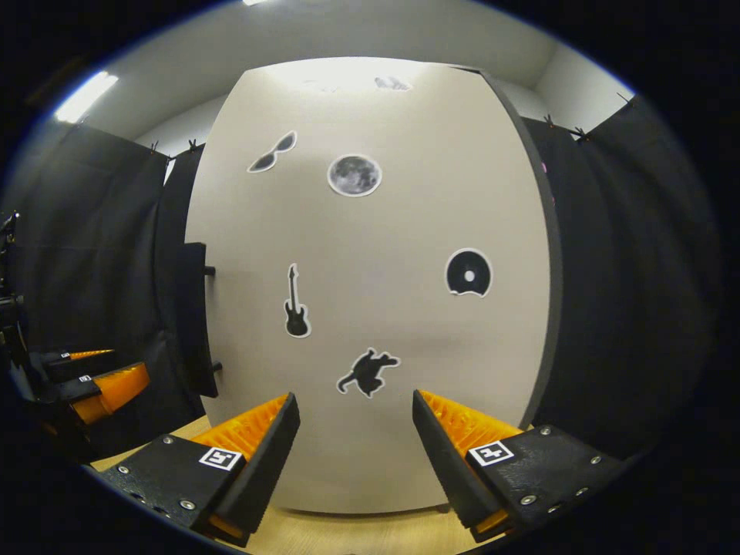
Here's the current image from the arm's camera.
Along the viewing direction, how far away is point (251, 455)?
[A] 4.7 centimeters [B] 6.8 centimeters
B
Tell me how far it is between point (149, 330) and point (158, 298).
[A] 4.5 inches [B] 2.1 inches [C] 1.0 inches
A
